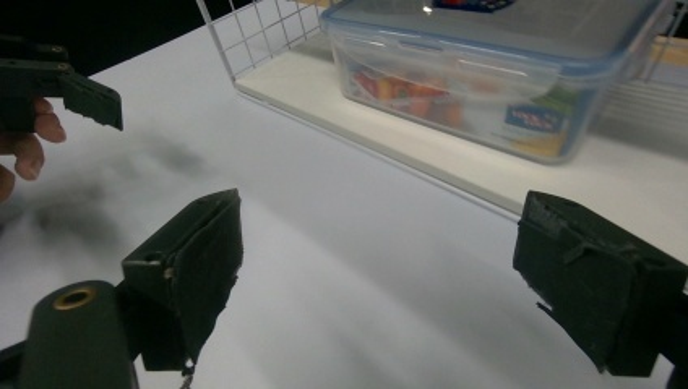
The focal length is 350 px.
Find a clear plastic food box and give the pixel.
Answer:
(487,73)

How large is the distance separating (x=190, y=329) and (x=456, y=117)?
211 mm

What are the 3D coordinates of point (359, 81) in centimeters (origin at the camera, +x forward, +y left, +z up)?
(27.5, -1.2, 8.8)

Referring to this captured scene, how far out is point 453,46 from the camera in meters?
0.20

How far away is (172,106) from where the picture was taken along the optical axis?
375mm

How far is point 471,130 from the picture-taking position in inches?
9.19

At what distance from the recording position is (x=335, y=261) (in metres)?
0.21

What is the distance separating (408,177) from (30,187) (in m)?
0.33

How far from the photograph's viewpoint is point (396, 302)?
0.18 m

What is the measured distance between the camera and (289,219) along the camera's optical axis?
23.6 cm

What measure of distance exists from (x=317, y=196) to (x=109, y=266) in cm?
14.4

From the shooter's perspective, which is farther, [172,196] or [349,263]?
[172,196]

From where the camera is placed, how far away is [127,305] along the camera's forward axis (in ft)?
0.21

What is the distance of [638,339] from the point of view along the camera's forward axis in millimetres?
65

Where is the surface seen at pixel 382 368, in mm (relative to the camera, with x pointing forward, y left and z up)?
(161, -18, -80)

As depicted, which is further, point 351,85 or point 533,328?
point 351,85

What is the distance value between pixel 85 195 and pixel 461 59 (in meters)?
0.30

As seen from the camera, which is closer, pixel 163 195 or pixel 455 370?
pixel 455 370
